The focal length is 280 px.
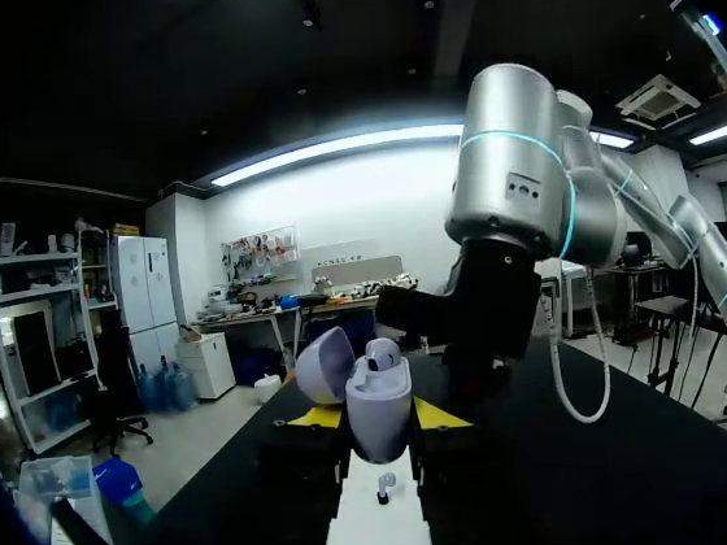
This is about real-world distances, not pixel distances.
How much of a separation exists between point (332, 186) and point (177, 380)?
2.78 meters

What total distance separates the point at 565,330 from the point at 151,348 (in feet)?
15.43

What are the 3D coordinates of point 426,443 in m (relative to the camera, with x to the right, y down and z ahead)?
(0.018, 0.051, 0.070)

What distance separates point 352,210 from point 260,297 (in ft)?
5.27

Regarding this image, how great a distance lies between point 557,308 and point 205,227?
4.57 m

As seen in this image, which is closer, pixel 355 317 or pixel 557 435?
pixel 557 435

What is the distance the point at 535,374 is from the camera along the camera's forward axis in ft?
1.36

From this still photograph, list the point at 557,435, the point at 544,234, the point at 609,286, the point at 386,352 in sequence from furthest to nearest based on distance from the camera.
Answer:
the point at 609,286, the point at 557,435, the point at 544,234, the point at 386,352

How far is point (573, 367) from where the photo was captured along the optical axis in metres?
0.39

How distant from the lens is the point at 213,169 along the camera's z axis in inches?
121.58

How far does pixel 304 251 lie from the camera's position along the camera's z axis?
3295 mm

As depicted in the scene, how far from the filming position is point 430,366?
585mm

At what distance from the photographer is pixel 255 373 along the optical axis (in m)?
2.63

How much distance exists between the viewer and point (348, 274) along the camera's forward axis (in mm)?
3162

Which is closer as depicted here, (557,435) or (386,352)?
(386,352)

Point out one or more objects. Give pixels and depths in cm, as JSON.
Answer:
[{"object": "earbud case", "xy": [378, 411], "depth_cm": 8.4}]

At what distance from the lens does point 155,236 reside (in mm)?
3043

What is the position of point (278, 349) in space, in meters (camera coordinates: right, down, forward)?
(-1.011, 0.888, 3.026)
